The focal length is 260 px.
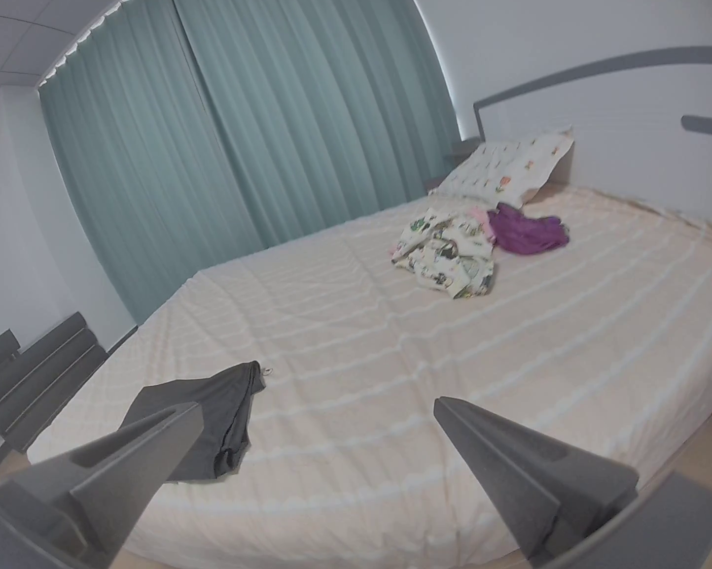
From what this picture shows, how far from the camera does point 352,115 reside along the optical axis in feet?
4.942

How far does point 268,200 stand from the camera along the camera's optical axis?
1.696m

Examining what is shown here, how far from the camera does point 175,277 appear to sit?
188.9 cm

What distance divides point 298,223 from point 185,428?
1.826 metres

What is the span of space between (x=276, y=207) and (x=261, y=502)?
1.756m

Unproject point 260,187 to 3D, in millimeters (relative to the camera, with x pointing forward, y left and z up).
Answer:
(1651, 659, 686)

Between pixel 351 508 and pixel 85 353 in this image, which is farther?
pixel 85 353

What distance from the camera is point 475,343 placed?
1.307 ft

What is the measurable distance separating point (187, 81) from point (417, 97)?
1632 mm

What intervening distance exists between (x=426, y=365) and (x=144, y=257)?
2.427 m

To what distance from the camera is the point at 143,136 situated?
1.358m

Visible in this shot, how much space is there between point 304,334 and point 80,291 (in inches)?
95.56

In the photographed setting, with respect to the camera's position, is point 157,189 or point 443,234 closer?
point 443,234

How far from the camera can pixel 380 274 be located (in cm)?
71.7

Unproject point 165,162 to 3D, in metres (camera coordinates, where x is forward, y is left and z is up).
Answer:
(1.479, 1.413, 0.936)

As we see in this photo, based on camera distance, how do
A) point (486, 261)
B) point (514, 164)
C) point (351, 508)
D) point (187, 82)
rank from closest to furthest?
point (351, 508), point (486, 261), point (514, 164), point (187, 82)

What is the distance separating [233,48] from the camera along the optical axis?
120.2cm

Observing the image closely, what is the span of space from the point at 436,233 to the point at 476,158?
91.8 cm

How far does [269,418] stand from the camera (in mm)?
363

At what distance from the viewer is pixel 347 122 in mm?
1525

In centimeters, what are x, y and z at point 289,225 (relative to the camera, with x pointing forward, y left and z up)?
(179.2, 47.7, 43.2)

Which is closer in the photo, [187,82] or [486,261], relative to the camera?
[486,261]

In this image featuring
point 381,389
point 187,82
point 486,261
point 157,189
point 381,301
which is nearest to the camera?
point 381,389
